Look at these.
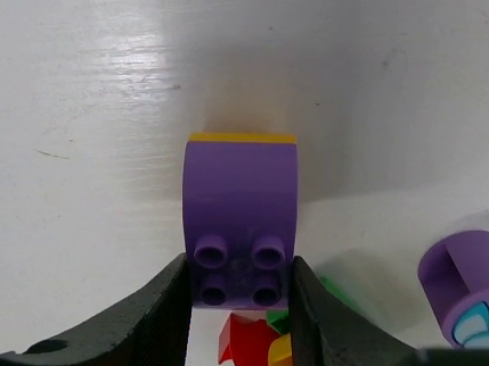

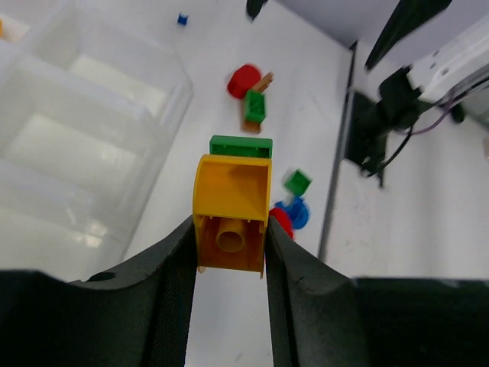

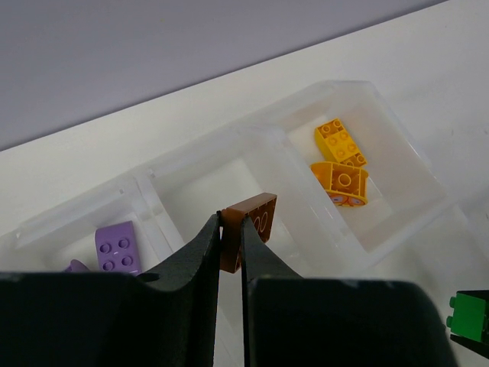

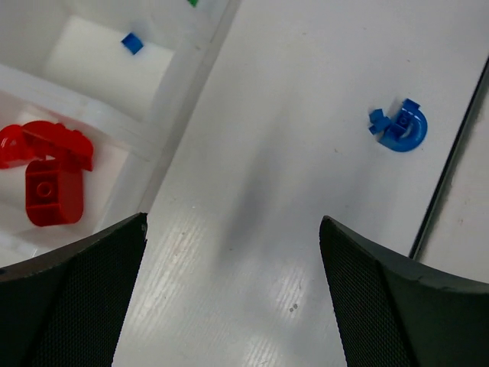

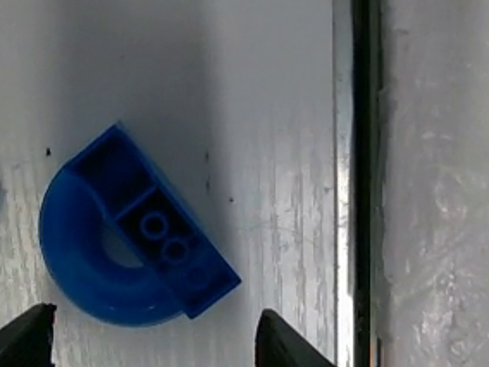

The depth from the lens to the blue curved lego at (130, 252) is 164 mm.
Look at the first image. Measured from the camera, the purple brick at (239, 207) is 124 mm away.
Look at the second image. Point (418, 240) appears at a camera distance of 595 mm.
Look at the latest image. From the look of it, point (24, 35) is 164 mm from the camera.
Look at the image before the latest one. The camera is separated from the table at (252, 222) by 303 mm.
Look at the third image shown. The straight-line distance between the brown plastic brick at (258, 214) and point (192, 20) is 198 mm.
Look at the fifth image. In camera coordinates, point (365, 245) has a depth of 183 mm.
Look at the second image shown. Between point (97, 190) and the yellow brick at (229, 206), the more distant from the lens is point (97, 190).
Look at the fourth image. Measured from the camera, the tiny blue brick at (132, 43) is 319 mm away.
